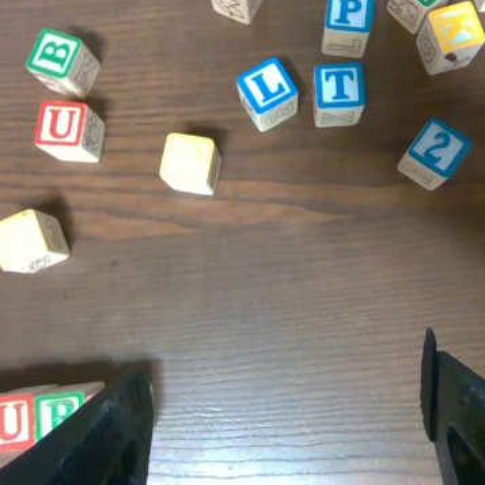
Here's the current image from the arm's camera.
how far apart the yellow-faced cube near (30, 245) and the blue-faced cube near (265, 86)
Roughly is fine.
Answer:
The real-world distance between the yellow-faced cube near (30, 245) and the blue-faced cube near (265, 86) is approximately 7 inches.
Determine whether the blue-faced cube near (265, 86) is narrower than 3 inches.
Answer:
Yep.
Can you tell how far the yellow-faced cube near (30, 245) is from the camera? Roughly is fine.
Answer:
Looking through the camera, the yellow-faced cube near (30, 245) is about 10 inches away.
